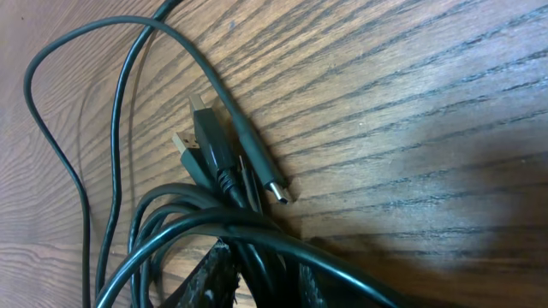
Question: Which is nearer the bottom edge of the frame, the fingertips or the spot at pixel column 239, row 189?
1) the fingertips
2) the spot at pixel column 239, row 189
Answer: 1

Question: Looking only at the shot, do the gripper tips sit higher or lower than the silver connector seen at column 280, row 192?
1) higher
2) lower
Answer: 2

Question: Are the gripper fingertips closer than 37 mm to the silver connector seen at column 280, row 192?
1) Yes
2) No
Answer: 1

